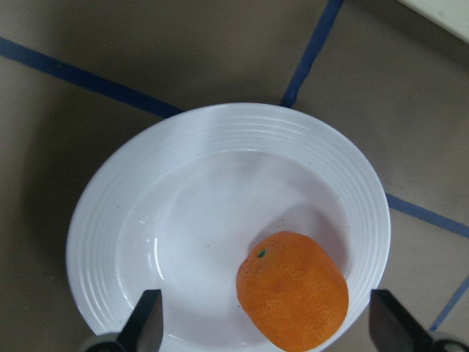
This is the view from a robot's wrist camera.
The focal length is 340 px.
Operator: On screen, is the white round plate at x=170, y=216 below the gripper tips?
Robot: No.
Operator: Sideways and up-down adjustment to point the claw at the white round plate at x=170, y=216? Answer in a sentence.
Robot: The planar move that aligns the end effector with the white round plate is 58 millimetres to the left and 22 millimetres up.
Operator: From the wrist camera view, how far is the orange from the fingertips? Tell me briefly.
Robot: Distance from the fingertips to the orange: 52 millimetres.
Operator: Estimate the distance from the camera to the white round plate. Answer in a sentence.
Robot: The image puts the white round plate at a depth of 233 millimetres.
